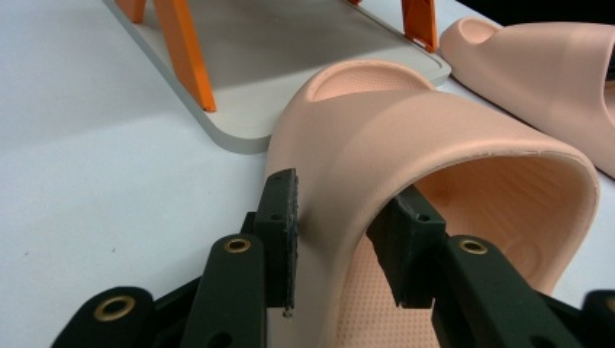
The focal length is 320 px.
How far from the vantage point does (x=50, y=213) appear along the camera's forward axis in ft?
0.422

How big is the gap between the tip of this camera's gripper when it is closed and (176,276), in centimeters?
7.1

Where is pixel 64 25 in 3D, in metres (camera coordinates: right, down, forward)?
(-0.172, -0.105, 0.222)

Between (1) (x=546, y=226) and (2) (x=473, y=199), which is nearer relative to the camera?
(1) (x=546, y=226)

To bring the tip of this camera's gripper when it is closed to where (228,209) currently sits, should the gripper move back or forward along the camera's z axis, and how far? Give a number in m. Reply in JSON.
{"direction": "forward", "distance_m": 0.036}

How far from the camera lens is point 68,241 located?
0.123 m

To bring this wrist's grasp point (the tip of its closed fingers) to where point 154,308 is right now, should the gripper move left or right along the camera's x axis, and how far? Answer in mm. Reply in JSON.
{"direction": "left", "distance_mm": 38}

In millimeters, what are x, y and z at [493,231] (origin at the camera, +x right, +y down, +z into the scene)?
(88, 27, 146)

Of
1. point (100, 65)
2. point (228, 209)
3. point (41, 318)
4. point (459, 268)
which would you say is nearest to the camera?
point (459, 268)

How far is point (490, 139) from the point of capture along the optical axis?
0.079 metres

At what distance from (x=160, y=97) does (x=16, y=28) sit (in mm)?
115

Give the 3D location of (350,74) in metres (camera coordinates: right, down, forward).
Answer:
(0.024, -0.054, 0.170)

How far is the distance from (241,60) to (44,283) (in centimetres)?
16.6

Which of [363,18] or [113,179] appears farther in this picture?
[363,18]

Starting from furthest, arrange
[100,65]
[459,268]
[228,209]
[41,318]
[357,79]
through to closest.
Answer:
[100,65] > [357,79] > [228,209] > [41,318] > [459,268]

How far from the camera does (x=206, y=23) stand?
24.1 cm

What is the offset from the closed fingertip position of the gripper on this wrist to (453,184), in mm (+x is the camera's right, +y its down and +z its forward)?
(65, -1, 48)

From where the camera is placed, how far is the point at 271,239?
7.2 cm

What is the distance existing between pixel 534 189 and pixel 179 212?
146 millimetres

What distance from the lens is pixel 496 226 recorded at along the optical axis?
0.144 metres

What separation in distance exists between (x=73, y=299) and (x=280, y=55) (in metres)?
0.192

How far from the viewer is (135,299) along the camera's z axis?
0.183 feet

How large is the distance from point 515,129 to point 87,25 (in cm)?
27.7

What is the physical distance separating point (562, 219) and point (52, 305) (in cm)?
17.9

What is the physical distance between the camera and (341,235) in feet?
0.260

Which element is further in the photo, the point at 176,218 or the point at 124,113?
the point at 124,113

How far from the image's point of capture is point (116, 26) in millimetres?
235
